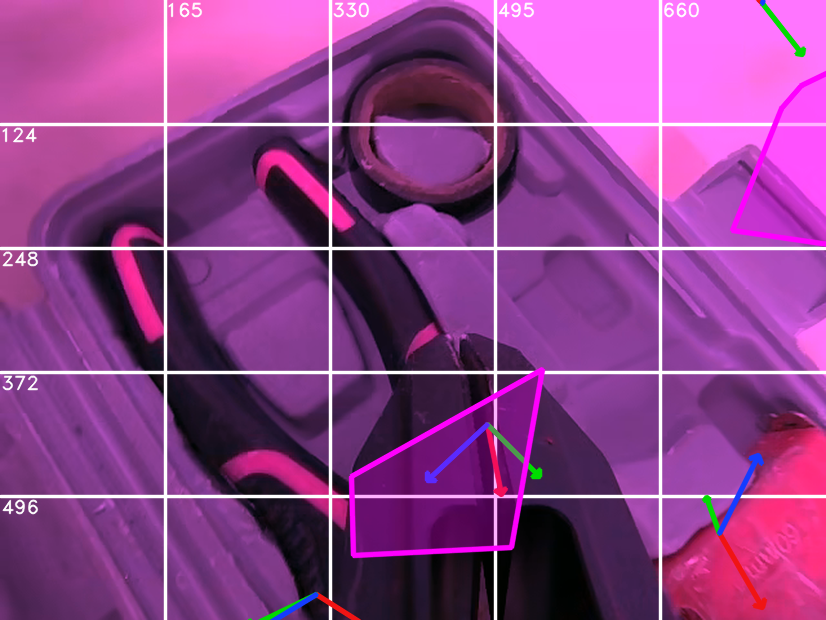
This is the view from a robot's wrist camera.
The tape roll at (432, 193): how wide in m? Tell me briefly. Approximately 0.038m.
